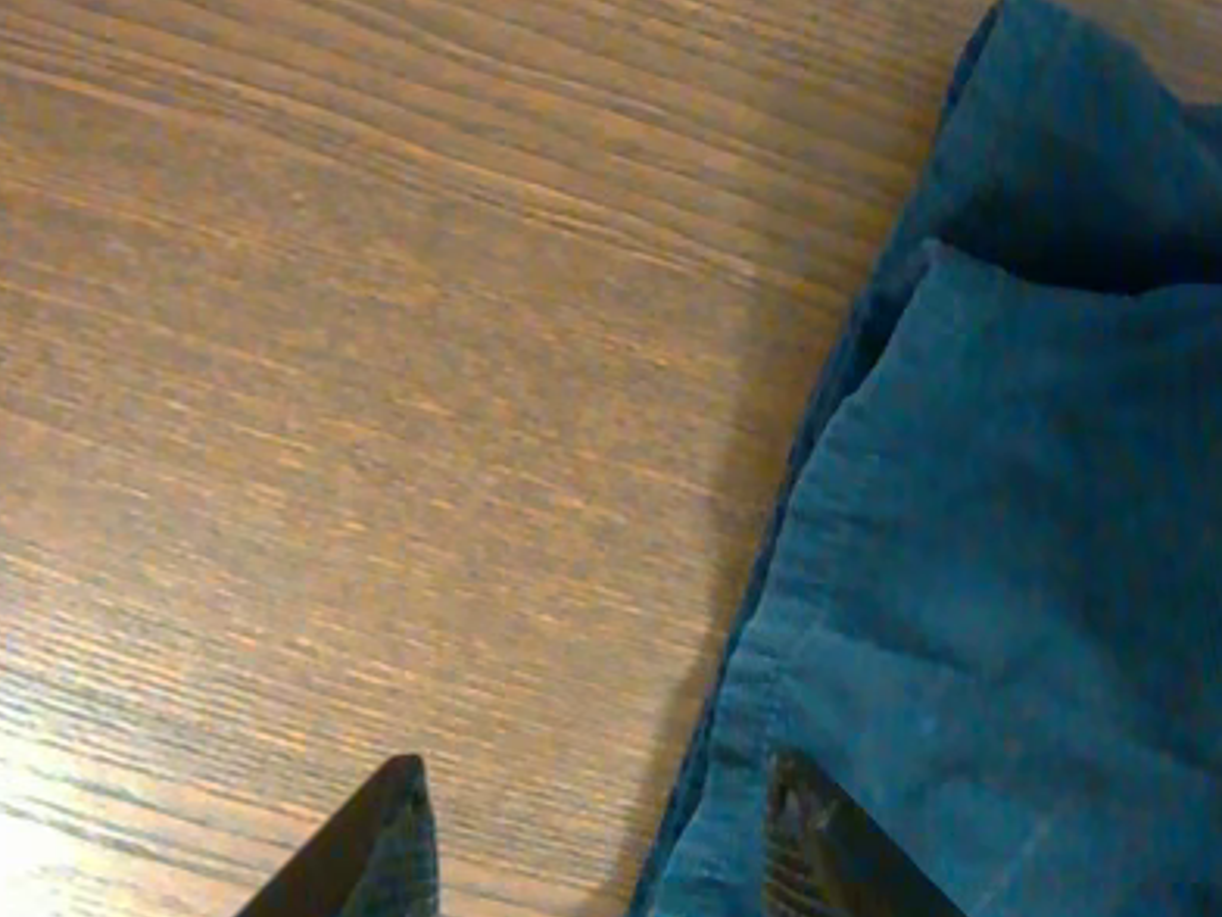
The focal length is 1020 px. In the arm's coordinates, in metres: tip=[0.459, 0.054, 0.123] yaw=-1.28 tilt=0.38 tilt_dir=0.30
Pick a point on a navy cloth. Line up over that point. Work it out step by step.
Navy cloth: pixel (1170, 622)
Spot straight below the gripper: (605, 557)
Error right in the image ≈ 0.128 m
Error up in the image ≈ -0.013 m
Image right, in the arm's axes = (cos(yaw), sin(yaw)) = (cos(-1.28), sin(-1.28)) = (0.287, -0.958)
Image up, in the arm's axes = (-sin(yaw), cos(yaw)) = (0.958, 0.287)
Move = error right · image right + error up · image up = 0.128 · (0.287, -0.958) + (-0.013) · (0.958, 0.287) = (0.024, -0.126) m
Target = tip + move = (0.459, 0.054) + (0.024, -0.126) = (0.483, -0.072) m
Length of the move = √(0.024² + (-0.126)²) = 0.128 m
Lined up already (within 0.02 m)? 0.128 ≥ 0.02, so no
